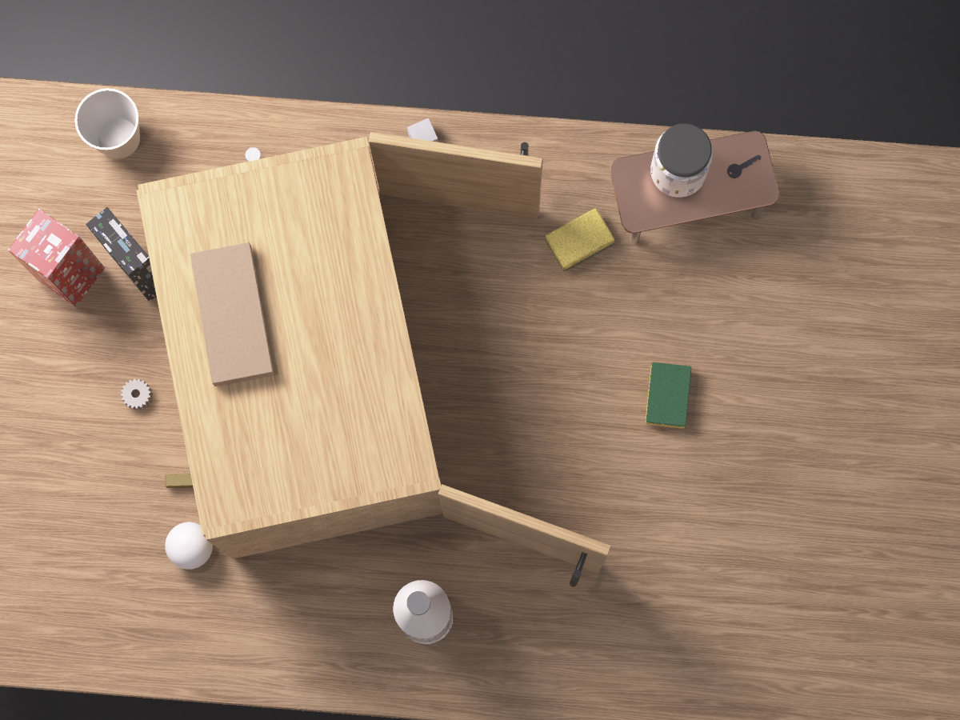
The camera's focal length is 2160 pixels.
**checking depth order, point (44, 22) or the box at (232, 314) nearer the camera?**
box at (232, 314)

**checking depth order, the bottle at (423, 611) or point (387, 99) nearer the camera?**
bottle at (423, 611)

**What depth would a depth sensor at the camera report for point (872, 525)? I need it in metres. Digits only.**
3.08

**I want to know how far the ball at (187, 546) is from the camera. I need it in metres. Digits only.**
3.02

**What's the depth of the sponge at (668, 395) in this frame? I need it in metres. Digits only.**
3.09

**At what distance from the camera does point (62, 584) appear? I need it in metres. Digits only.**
3.08

